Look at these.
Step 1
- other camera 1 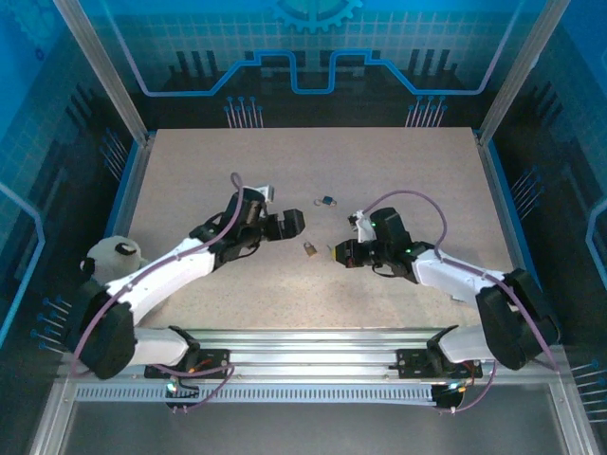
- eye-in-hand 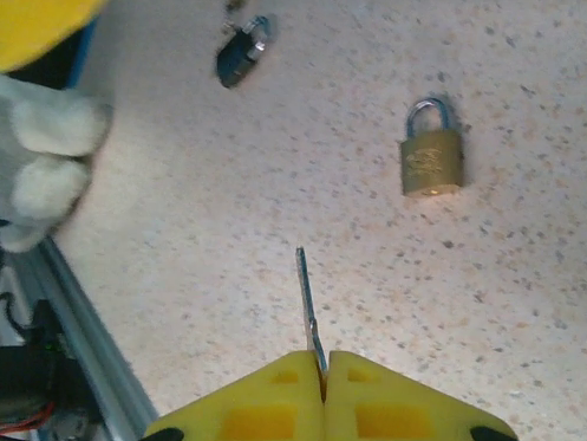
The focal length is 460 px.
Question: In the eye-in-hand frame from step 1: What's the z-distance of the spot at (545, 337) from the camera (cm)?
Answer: 15.3 cm.

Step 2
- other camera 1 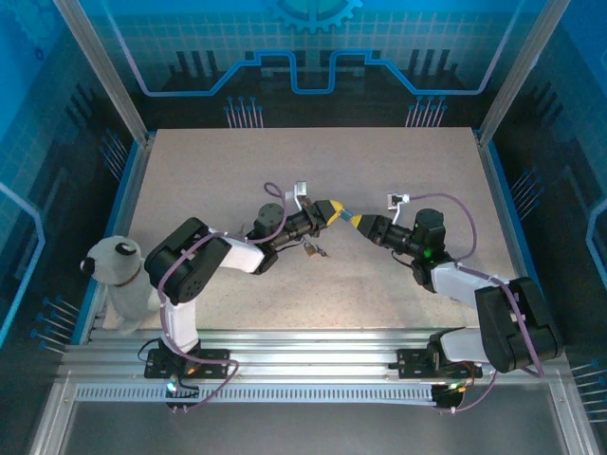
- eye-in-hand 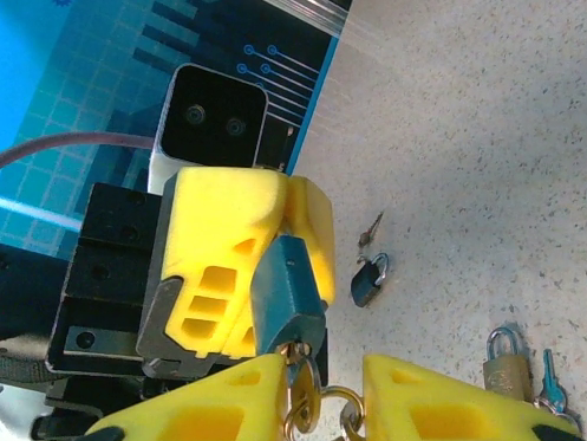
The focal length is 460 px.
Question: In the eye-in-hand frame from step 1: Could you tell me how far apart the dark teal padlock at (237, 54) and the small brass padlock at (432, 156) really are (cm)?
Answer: approx 17.2 cm

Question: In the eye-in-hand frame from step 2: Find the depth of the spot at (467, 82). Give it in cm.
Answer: Somewhere near 37.6 cm.

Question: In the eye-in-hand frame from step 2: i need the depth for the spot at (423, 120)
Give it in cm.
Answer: It's 42.5 cm away.

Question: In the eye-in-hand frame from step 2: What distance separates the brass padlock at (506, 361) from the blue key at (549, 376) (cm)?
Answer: Somewhere around 2.2 cm.

